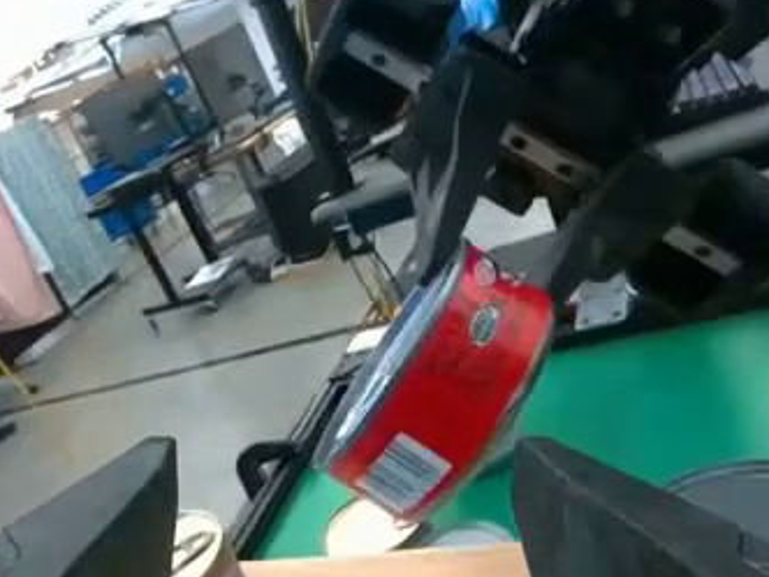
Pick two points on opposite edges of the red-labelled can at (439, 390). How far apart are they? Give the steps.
Physical size ≈ 7.4 cm
Edge pixels: (369, 498), (514, 277)
Size in the image = √((514 − 369)² + (498 − 277)²) = 264 px
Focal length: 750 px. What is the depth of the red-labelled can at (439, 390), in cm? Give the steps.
Depth = focal length × physical size ÷ size in the image = 750 × 7.4 ÷ 264 = 21.0 cm
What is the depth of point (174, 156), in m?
4.793
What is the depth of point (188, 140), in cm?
482.8
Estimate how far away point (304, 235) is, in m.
4.893
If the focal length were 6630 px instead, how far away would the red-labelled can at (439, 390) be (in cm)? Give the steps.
Depth = focal length × physical size ÷ size in the image = 6630 × 7.4 ÷ 264 = 185.8 cm
